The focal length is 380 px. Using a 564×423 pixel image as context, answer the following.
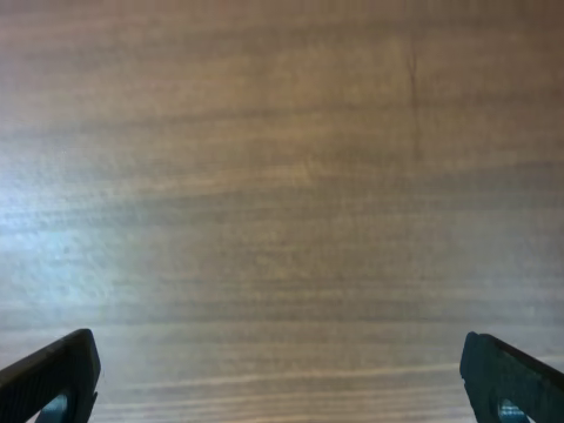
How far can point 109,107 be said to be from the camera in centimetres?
26.9

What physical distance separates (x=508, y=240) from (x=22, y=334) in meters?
0.317

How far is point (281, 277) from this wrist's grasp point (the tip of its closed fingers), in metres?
0.148

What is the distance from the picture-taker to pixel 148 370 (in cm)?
23.8

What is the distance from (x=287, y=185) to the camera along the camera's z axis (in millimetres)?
252

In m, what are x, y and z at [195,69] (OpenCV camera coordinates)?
(-0.061, -0.100, 0.270)

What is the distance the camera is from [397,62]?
0.262 metres

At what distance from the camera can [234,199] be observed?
0.830 feet

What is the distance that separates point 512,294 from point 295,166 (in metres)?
0.158

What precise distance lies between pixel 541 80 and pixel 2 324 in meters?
0.393

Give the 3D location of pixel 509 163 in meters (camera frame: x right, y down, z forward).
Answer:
(0.149, -0.031, 0.246)

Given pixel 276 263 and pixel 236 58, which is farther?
pixel 236 58

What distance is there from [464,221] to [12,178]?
0.306 metres

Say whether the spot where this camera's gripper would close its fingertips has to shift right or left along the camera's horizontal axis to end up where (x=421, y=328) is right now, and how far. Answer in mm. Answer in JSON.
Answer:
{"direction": "right", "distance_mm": 84}

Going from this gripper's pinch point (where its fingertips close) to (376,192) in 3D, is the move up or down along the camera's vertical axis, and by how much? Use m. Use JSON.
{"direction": "up", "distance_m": 0.047}

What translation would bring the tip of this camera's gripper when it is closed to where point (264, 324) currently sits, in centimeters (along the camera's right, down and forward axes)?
(-1.2, 3.6, 14.4)

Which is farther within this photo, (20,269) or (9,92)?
(9,92)

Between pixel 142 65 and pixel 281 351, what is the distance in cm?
21.9

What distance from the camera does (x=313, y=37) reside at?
269 millimetres

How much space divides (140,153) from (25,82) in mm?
105

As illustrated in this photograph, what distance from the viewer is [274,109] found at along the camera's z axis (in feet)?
0.859

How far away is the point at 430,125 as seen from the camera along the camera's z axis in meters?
0.253

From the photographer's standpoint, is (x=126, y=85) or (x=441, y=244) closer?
(x=441, y=244)

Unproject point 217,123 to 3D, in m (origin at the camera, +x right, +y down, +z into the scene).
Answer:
(-0.044, -0.060, 0.263)

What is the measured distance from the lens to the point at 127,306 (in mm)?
246
